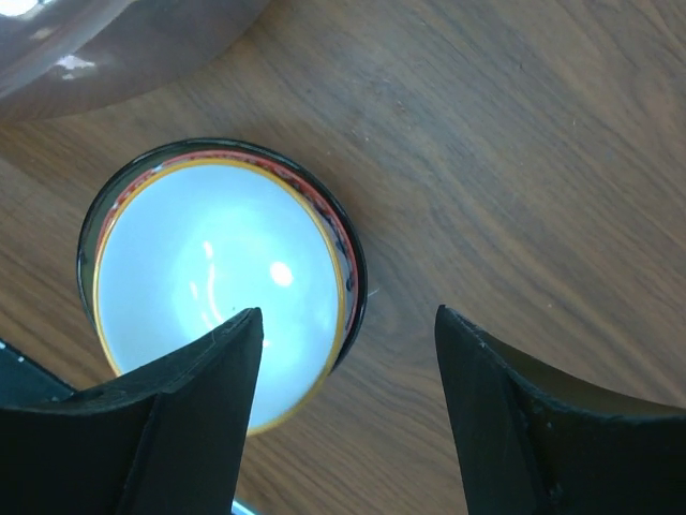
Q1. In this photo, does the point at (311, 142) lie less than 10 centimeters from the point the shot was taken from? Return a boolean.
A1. false

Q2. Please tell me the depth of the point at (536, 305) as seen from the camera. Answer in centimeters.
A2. About 26.0 centimeters.

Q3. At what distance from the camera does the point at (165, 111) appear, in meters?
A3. Roughly 0.229 meters from the viewpoint.

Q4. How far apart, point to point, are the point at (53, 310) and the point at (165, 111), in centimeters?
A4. Just about 14.6 centimeters.

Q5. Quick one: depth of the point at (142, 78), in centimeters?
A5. It's about 22.4 centimeters away.

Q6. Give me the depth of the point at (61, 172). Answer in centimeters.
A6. Estimated at 23.9 centimeters.

